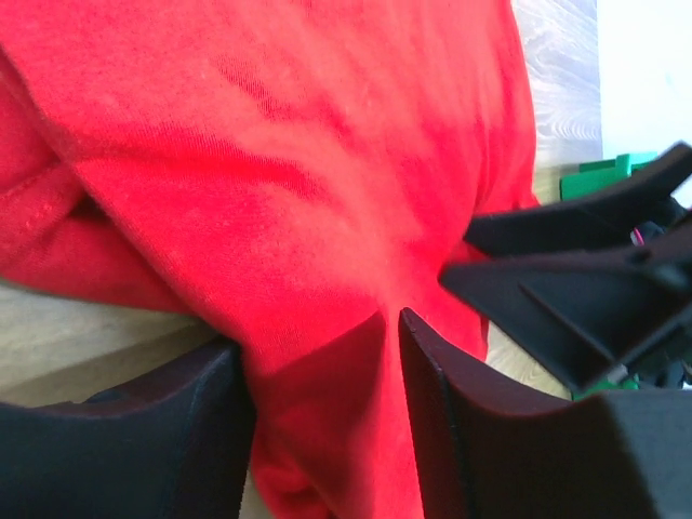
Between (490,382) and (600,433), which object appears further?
(490,382)

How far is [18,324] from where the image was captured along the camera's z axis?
0.100 metres

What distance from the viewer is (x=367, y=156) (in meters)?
0.167

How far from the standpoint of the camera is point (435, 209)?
199 millimetres

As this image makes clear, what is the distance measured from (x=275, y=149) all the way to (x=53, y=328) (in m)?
0.076

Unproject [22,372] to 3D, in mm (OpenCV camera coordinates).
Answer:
(-78, 26, 100)

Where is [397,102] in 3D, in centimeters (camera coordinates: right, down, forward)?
(2.1, -6.9, 17.9)

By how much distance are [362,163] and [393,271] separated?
0.149 feet

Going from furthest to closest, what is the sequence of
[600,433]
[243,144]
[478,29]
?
[478,29] → [243,144] → [600,433]

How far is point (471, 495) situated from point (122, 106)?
10.7 centimetres

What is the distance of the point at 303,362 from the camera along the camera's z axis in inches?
5.02

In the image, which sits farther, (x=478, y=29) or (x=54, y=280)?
(x=478, y=29)

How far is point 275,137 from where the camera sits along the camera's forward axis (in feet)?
0.427

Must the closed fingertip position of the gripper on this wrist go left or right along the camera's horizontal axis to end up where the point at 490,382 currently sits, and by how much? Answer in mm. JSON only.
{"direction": "right", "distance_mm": 34}

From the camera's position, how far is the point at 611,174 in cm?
39.3

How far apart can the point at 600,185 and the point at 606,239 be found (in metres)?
0.209

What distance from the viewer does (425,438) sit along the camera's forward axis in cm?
8.8

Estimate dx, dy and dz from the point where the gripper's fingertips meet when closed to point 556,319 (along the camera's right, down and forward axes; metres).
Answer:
(0.098, 0.005, 0.037)

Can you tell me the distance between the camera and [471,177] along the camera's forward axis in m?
0.222

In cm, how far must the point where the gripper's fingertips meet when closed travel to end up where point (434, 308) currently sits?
7.0

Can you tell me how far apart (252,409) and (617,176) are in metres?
0.400

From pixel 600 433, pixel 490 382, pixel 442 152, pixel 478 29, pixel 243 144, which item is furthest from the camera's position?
pixel 478 29

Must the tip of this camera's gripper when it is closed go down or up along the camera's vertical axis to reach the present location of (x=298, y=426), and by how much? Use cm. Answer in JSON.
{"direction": "down", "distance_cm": 3.1}

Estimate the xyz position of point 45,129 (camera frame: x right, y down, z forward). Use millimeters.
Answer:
(-66, -30, 92)

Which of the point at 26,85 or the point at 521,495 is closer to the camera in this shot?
the point at 521,495

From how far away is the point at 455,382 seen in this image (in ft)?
0.269

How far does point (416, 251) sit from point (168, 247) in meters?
0.114
